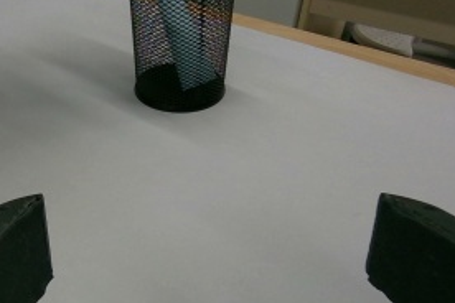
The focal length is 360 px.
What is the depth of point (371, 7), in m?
1.251
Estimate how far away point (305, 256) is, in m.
0.197
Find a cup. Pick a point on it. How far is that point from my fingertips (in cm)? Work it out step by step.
Where the fingertips would meet: at (205, 206), depth ≈ 11.2 cm
Cup: at (149, 38), depth ≈ 26.9 cm
Ahead = object depth - fingertip depth = 26.9 - 11.2 = 15.7 cm
Right of the fingertips ≈ -3.0 cm
Down from the fingertips ≈ -11.7 cm
Total distance = √(ahead² + right² + down²) = √(15.7² + (-3.0)² + (-11.7)²) = 19.8 cm
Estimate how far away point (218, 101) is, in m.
0.316
